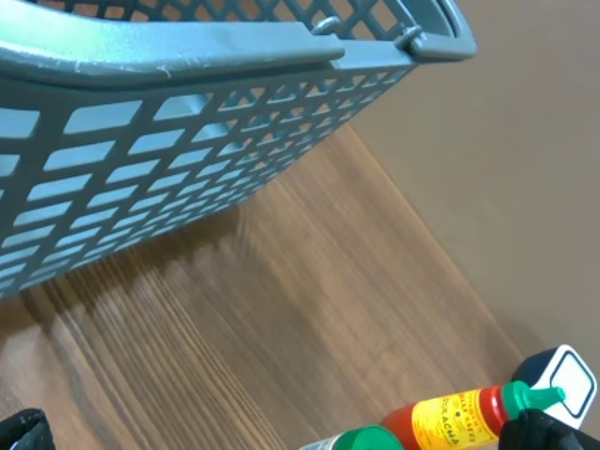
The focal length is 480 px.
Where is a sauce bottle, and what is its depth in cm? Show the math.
Location: (441, 427)
Opposite edges: (467, 391), (485, 444)
Apparent size = sqrt((485 - 467)^2 + (444 - 391)^2) = 56 px
Physical size: about 4.8 cm
Distance from the camera = focal length * physical size / apparent size = 480 * 4.8 / 56 = 41.1 cm
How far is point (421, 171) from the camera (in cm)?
77.8
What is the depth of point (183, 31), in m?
0.147
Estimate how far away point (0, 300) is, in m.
0.331
